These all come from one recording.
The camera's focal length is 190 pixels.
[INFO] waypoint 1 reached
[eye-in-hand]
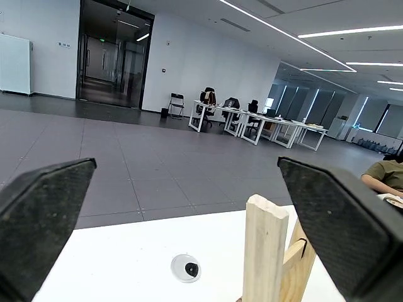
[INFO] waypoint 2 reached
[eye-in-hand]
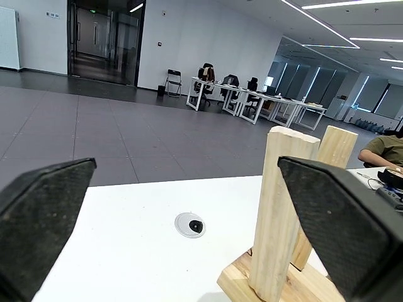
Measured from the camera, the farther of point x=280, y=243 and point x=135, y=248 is point x=135, y=248.
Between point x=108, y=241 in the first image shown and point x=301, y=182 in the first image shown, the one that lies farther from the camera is point x=108, y=241 in the first image shown.
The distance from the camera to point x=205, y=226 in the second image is thirty-seven centimetres.
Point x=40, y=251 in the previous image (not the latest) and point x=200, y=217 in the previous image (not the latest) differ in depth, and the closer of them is point x=40, y=251 in the previous image (not the latest).
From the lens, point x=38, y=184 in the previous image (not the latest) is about six centimetres away.
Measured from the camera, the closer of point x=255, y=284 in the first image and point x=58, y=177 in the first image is point x=58, y=177 in the first image.
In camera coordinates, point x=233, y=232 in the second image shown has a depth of thirty-seven centimetres.
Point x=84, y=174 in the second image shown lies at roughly nine centimetres from the camera.
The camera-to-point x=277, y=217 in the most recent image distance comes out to nineteen centimetres.
